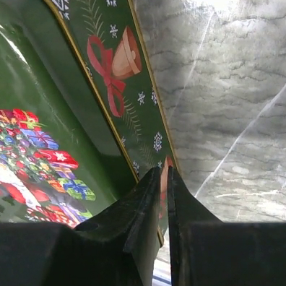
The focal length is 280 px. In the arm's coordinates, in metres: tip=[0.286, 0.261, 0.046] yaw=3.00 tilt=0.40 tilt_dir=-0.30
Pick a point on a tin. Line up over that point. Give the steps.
Tin: pixel (23, 112)
Where the gripper would land: (185, 134)
Offset right in the picture ~ -0.038 m
Offset up in the picture ~ 0.055 m
Picture right, in the arm's axes = (cos(yaw), sin(yaw)) = (cos(3.00), sin(3.00)) = (-0.990, 0.141)
Picture up, in the arm's axes = (-sin(yaw), cos(yaw)) = (-0.141, -0.990)
Move = offset right * picture right + offset up * picture up = -0.038 * (-0.990, 0.141) + 0.055 * (-0.141, -0.990) = (0.030, -0.060) m
Target = tip + move = (0.286, 0.261) + (0.030, -0.060) = (0.316, 0.201) m
Distance to move = sqrt(0.030**2 + (-0.060)**2) = 0.067 m
Lined up before moving (within 0.02 m)? 0.067 >= 0.02, so no
